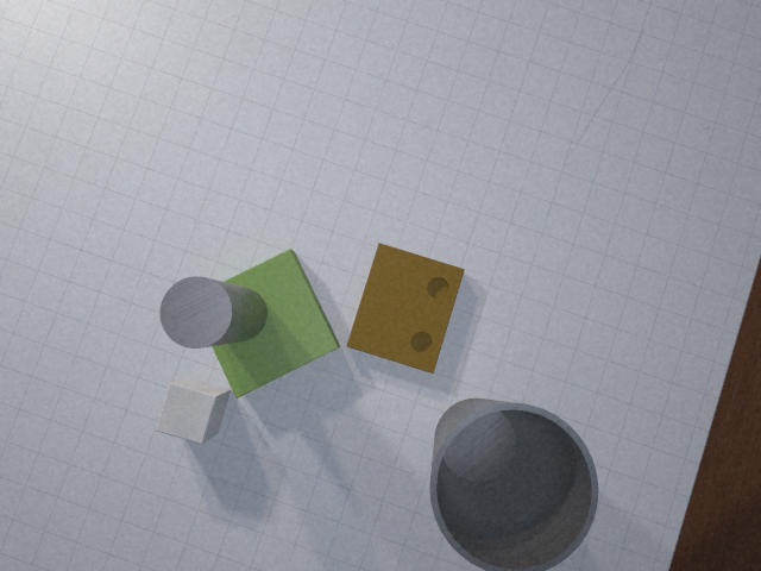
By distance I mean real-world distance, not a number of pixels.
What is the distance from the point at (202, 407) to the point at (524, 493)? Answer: 184 mm
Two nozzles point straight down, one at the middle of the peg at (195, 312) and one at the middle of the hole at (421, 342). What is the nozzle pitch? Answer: 109 mm
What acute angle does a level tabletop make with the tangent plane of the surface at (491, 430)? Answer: 0°
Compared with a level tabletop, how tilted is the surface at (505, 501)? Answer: 82°
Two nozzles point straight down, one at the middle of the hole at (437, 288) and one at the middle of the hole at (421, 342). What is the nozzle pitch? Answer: 34 mm
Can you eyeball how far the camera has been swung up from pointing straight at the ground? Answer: 4°
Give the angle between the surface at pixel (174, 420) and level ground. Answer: 0°
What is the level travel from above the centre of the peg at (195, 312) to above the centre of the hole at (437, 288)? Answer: 119 mm
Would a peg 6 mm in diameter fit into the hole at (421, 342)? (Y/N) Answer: Y
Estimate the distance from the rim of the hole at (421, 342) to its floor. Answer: 5 mm
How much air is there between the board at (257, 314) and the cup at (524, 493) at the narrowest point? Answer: 73 mm
